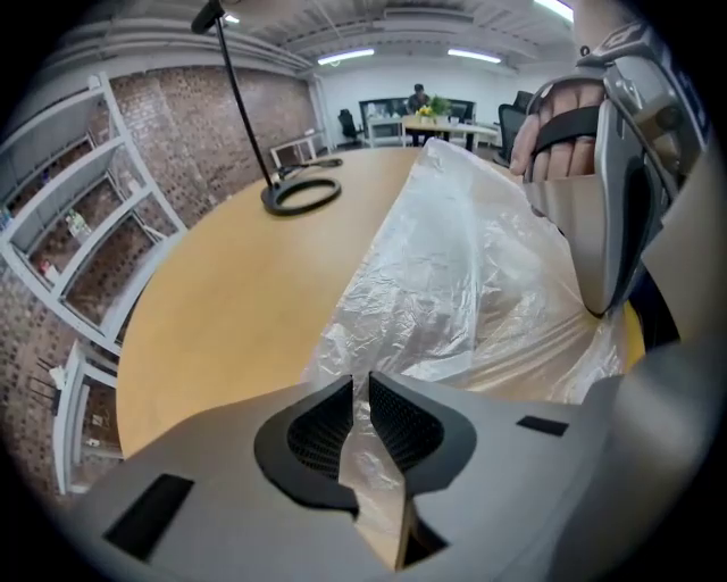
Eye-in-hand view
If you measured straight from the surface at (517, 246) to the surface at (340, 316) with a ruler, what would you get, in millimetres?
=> 211mm
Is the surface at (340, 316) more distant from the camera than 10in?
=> No
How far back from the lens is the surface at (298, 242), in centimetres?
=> 21.4cm
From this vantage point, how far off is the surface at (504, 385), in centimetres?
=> 8.9cm
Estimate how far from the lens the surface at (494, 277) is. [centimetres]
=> 14.2cm
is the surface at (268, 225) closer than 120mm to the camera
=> No
